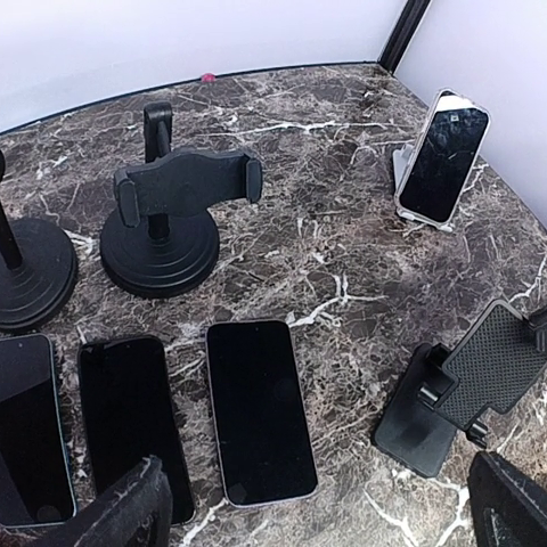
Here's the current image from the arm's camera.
> Without moving the black round-based stand @ x=152, y=268, would the gripper need to be moved left to get in line with it? True or false?
true
> Is the phone stand @ x=158, y=239 too far for the gripper's fingertips, given they can travel 19 cm at most? True or false?
true
